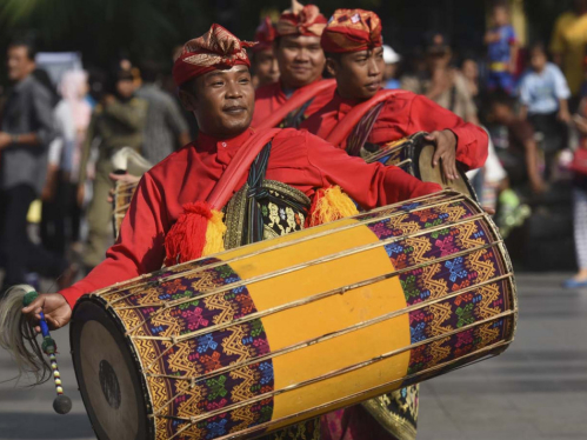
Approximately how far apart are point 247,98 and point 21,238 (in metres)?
10.6

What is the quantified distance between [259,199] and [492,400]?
496 centimetres

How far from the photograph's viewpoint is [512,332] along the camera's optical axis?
7.27 meters

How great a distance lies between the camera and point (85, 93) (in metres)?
26.2

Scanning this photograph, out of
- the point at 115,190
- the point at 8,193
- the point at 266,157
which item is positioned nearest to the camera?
the point at 266,157

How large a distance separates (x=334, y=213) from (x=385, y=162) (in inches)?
37.8

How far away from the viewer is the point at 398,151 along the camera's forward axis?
27.0 feet

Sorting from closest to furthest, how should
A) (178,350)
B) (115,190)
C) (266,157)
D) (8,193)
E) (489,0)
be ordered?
(178,350) < (266,157) < (115,190) < (8,193) < (489,0)

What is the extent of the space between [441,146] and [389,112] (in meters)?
0.86

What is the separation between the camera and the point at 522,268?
2270 cm

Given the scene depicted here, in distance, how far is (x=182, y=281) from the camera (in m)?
6.47

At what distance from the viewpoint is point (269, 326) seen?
6441 millimetres

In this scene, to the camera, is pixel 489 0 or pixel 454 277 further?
pixel 489 0

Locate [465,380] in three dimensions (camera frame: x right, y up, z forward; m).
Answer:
(0.92, -0.86, 13.10)

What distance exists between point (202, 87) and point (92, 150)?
1293 cm

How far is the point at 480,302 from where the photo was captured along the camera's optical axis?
6988 millimetres

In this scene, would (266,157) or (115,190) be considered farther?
(115,190)

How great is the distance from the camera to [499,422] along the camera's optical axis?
11.1m

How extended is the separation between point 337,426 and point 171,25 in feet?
58.6

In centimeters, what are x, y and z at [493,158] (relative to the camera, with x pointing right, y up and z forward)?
(164, 51, 2012)

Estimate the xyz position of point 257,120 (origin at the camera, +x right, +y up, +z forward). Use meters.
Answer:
(-0.15, 0.42, 10.31)

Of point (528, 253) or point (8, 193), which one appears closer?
point (8, 193)

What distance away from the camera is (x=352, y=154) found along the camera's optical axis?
877cm
